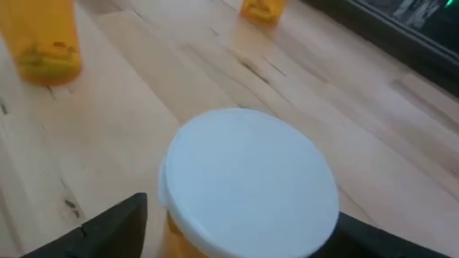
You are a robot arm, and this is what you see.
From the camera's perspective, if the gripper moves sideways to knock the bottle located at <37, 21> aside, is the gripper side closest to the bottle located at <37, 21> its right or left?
Left
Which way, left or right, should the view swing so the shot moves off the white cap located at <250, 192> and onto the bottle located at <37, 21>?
Left
